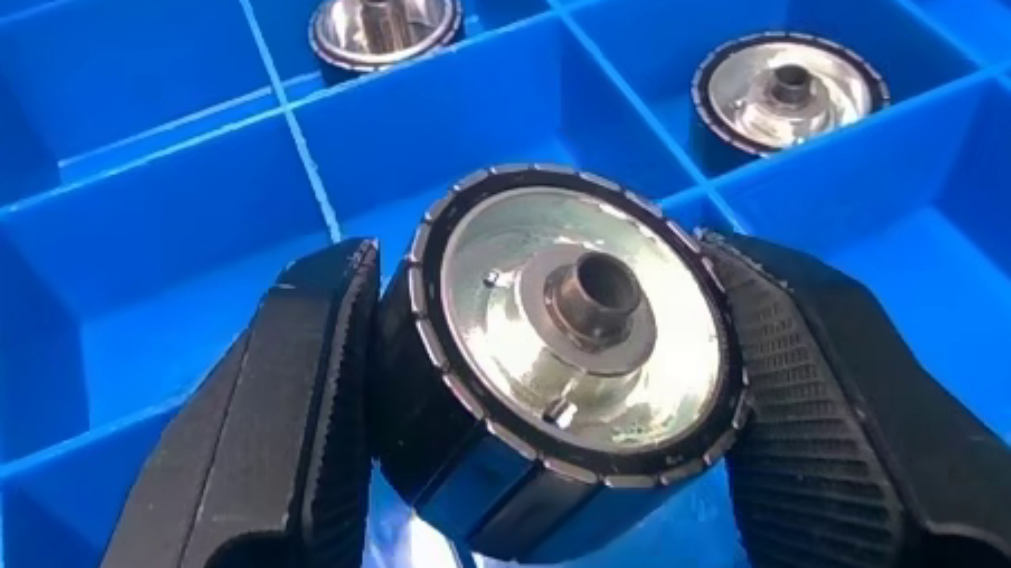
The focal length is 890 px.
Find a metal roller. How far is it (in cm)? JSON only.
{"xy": [560, 376], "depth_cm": 7.8}
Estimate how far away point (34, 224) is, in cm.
15.8
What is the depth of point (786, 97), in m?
0.174
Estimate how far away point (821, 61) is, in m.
0.178
